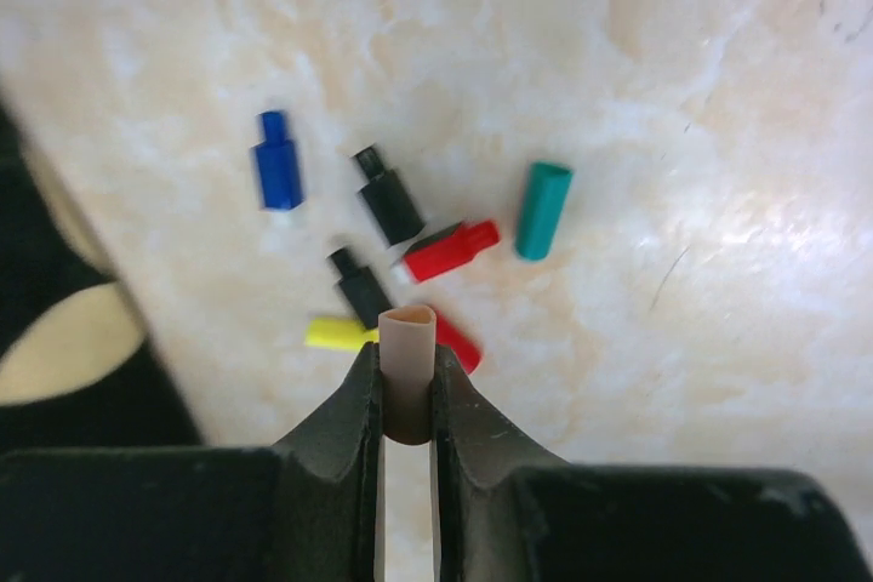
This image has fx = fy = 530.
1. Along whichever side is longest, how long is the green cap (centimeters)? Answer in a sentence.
My estimate is 3.1 cm.
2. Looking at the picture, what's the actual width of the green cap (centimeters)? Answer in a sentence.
I'd say 1.2 cm.
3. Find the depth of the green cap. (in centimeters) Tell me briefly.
15.8 cm.
